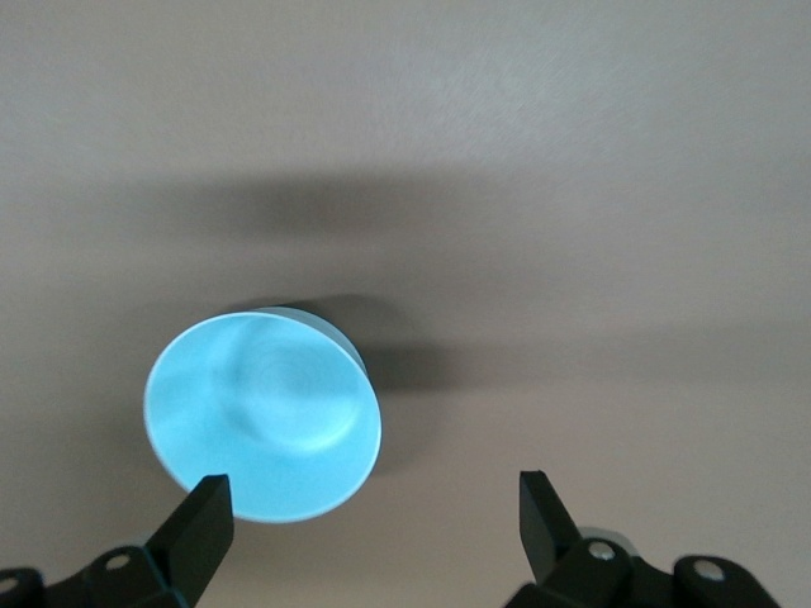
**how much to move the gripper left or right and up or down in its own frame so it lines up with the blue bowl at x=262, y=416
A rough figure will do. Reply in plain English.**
Shift 0.08 m to the left and 0.02 m down.

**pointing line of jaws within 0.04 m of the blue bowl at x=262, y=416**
No.

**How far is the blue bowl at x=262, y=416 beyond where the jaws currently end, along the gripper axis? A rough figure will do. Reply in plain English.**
0.13 m or so.

